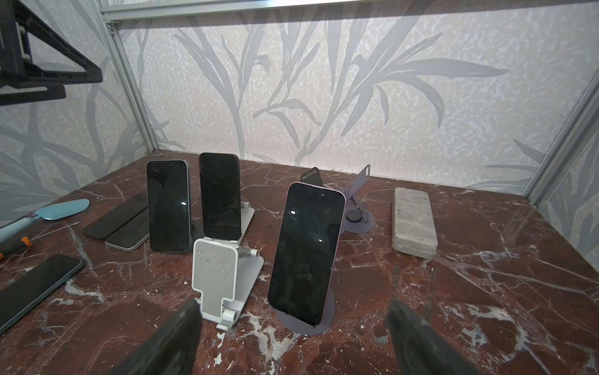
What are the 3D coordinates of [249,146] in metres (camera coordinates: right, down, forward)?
(-0.149, -0.136, 0.721)

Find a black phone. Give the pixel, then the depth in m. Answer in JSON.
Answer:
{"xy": [220, 197], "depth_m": 0.371}

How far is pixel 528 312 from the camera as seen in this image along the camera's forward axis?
0.286m

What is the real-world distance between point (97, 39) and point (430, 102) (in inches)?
37.79

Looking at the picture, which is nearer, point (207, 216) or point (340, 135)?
point (207, 216)

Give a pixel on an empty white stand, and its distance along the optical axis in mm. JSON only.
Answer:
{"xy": [217, 275], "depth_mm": 270}

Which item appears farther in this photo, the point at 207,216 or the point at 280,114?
the point at 280,114

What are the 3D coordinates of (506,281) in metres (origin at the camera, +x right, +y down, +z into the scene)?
(0.331, 0.132, 0.324)

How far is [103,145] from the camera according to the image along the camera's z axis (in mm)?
689

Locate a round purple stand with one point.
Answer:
[323, 319]

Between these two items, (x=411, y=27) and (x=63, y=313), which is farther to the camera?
(x=411, y=27)

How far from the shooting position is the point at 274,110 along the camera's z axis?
636mm

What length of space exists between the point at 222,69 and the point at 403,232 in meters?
0.624

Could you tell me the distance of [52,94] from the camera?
0.260 meters

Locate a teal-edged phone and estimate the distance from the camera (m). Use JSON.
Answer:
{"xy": [168, 204], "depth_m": 0.357}

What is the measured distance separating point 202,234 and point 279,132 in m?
0.378

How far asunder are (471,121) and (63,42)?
71.8 centimetres

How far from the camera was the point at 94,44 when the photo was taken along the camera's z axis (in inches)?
24.81

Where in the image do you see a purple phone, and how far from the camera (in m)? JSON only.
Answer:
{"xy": [306, 254], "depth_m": 0.244}

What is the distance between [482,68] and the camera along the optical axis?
0.453 m

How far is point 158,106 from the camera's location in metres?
0.752

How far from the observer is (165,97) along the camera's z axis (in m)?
0.725
